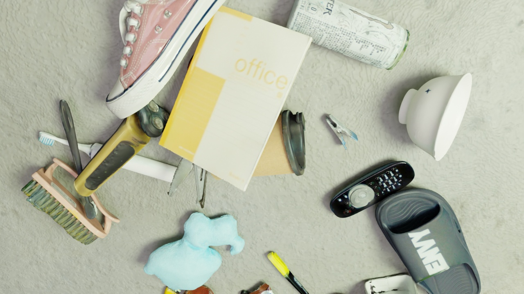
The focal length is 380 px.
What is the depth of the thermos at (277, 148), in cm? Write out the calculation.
Edge pixels: (285, 109), (284, 174)
Physical span across the line of sight: about 9.1 cm
Span in the image = sqrt((285 - 284)^2 + (174 - 109)^2) = 65 px
Depth = focal length * physical span / span in the image = 380 * 9.1 / 65 = 53.2 cm
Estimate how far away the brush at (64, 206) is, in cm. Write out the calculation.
Edge pixels: (36, 171), (103, 238)
Physical span across the line of sight: about 14.9 cm
Span in the image = sqrt((103 - 36)^2 + (238 - 171)^2) = 95 px
Depth = focal length * physical span / span in the image = 380 * 14.9 / 95 = 59.6 cm
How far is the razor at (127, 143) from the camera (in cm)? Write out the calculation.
Edge pixels: (74, 186), (164, 108)
Physical span across the line of sight: about 16.9 cm
Span in the image = sqrt((164 - 74)^2 + (186 - 108)^2) = 119 px
Depth = focal length * physical span / span in the image = 380 * 16.9 / 119 = 54.0 cm
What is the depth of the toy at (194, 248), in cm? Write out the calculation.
Edge pixels: (163, 283), (232, 216)
Physical span across the line of sight: about 16.0 cm
Span in the image = sqrt((232 - 163)^2 + (283 - 216)^2) = 96 px
Depth = focal length * physical span / span in the image = 380 * 16.0 / 96 = 63.3 cm
